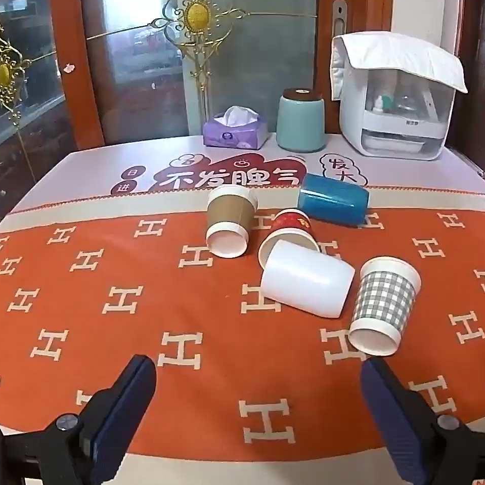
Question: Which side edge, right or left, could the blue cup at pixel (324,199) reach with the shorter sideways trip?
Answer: right

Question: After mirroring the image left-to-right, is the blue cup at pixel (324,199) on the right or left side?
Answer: left

